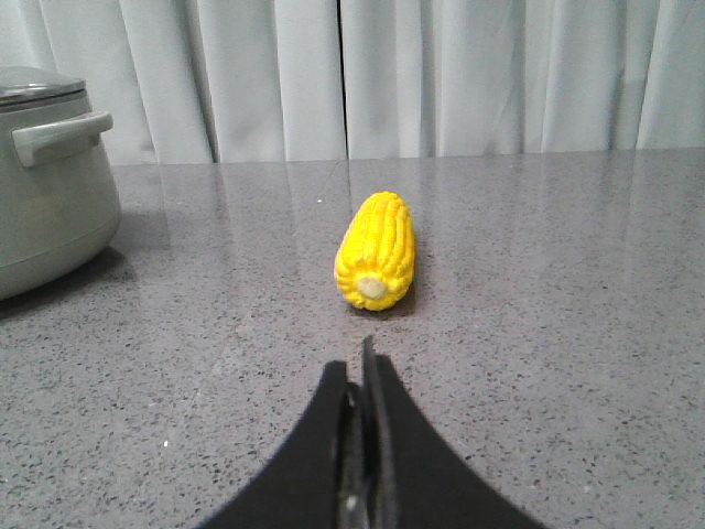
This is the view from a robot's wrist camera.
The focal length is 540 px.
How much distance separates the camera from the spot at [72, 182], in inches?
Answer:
Depth: 15.5 in.
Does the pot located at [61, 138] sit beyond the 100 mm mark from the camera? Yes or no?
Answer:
yes
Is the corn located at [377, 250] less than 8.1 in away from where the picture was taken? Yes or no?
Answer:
no
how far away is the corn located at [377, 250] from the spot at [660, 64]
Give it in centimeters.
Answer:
approx 55.6 cm
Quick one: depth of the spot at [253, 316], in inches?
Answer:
14.1 in.
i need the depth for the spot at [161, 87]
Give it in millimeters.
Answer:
Looks like 757 mm.
